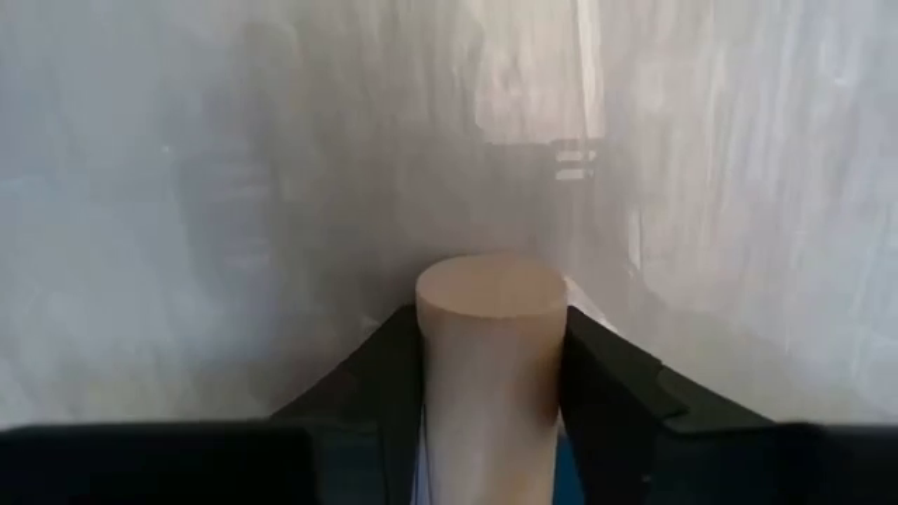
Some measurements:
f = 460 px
Are my finger tips less than 5 cm off from the pale cylinder block at pixel (491, 365)?
(a) Yes
(b) No
a
